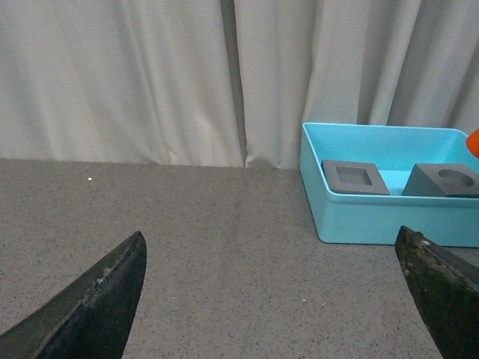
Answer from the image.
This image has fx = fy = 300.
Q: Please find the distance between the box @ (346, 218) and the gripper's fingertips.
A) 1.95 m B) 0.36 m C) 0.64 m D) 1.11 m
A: B
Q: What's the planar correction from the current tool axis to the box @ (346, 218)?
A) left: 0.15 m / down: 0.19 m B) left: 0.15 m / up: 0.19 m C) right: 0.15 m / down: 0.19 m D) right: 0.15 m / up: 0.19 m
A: C
